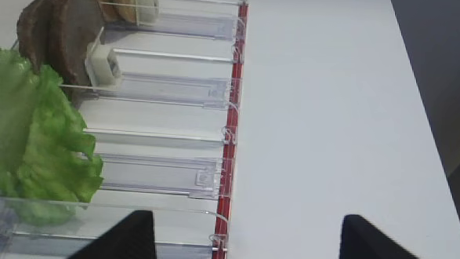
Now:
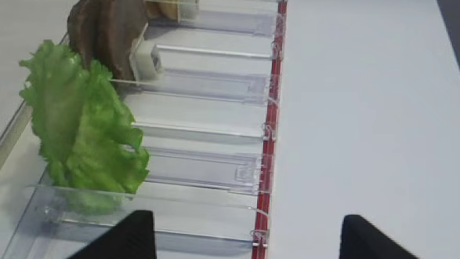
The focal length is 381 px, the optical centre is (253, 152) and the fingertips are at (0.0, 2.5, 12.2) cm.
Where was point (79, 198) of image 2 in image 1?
[31, 209]
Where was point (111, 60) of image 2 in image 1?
[65, 64]
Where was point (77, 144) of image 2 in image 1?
[28, 153]
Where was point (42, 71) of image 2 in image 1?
out of view
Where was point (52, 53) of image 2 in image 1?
[1, 59]
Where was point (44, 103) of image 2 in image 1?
out of view
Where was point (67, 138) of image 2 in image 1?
[17, 147]
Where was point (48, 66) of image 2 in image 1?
out of view
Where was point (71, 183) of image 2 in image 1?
[22, 193]
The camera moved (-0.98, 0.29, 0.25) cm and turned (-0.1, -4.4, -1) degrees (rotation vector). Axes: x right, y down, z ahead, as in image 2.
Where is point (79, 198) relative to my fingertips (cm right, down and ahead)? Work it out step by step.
Same point in image 1: (31, 209)
Lens distortion: small
With the camera's turn undone = (31, 209) rotated by (0.1, 4.4, 1) degrees = (68, 203)
Parallax in x = 68 - 79 = -11 px
Pixels from centre = 68 - 253 = -185 px
Depth = (focal length * move right - pixels from centre * move ahead) / parallax = (381 * (-0.98) - (-185) * 0.25) / (-11) = (-373.38 - (-46.25)) / (-11) = -327.13 / (-11) = 29.7 cm
Right of the camera ≈ -13.4 cm
Down from the camera ≈ 3.5 cm
Offset = (right, down, depth) - fingertips = (-13.4, 3.5, 29.7) - (0.0, 2.5, 12.2) = (-13.4, 1.0, 17.5) cm
Between the fingers? no
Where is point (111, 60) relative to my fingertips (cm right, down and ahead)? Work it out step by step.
Same point in image 1: (65, 64)
Lens distortion: small
With the camera's turn undone = (65, 64) rotated by (0.1, 4.4, 1) degrees = (102, 63)
Parallax in x = 102 - 111 = -9 px, too small to triangulate
Depth ≈ 32.6 cm
Right of the camera ≈ -12.0 cm
Down from the camera ≈ -7.9 cm
Offset = (right, down, depth) - fingertips = (-12.0, -7.9, 32.6) - (0.0, 2.5, 12.2) = (-12.0, -10.4, 20.4) cm
Between the fingers? no
